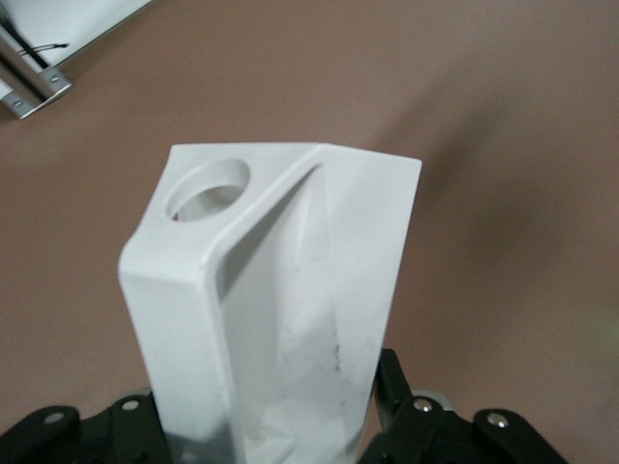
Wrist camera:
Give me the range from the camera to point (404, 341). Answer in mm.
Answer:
That's 555 millimeters.
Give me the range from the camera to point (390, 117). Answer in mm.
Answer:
That's 605 millimeters.
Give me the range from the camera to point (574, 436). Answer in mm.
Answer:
That's 572 millimeters.
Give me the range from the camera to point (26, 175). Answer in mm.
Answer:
That's 505 millimeters.
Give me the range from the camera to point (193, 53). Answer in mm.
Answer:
That's 567 millimeters.
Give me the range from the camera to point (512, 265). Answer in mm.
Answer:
That's 599 millimeters.
